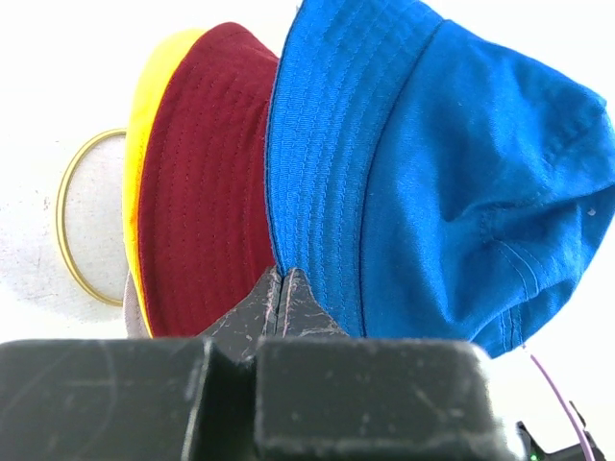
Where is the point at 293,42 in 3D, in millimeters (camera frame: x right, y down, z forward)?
(-3, -78, 152)

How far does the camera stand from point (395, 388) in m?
0.032

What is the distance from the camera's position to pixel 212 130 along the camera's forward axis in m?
0.184

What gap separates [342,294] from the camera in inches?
6.67

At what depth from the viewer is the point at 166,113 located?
0.178 metres

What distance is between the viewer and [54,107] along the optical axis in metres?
0.242

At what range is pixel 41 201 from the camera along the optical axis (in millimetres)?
236

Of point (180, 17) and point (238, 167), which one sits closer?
point (238, 167)

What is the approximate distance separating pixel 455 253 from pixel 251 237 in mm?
111

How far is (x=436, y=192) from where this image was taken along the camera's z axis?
0.640 feet

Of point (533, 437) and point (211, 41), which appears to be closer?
point (211, 41)

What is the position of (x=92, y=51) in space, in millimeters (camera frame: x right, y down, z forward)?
(-150, -132, 269)

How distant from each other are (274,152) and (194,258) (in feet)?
0.221

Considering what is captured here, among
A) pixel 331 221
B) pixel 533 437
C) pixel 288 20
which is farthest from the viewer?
pixel 288 20

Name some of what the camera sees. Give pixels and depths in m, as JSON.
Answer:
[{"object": "yellow hat", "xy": [144, 115], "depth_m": 0.176}, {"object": "blue hat", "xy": [432, 173], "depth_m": 0.192}, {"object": "stand", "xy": [61, 212], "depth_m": 0.249}, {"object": "red hat", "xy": [211, 173], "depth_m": 0.182}]

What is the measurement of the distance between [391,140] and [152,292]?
133 millimetres

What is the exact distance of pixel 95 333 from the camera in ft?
0.912

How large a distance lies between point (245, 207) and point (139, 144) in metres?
0.057
